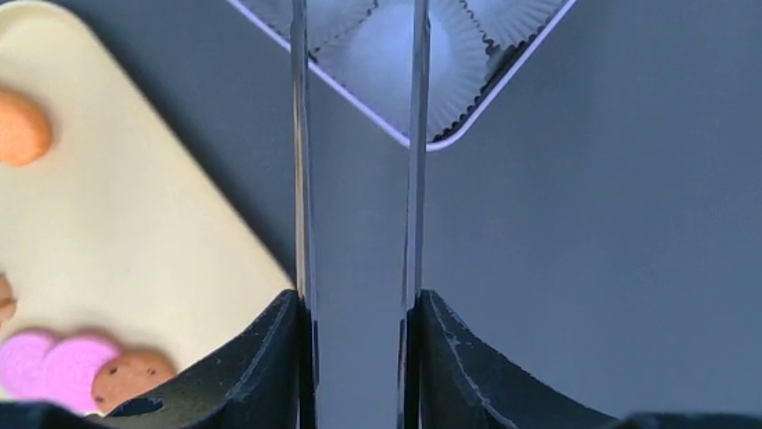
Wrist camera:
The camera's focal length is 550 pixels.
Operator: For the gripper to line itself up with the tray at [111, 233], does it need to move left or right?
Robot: left
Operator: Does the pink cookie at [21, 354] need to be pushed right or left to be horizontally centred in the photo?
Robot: right
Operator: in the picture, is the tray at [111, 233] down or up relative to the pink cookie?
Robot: up
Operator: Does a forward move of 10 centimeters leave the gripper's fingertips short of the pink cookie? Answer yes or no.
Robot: no
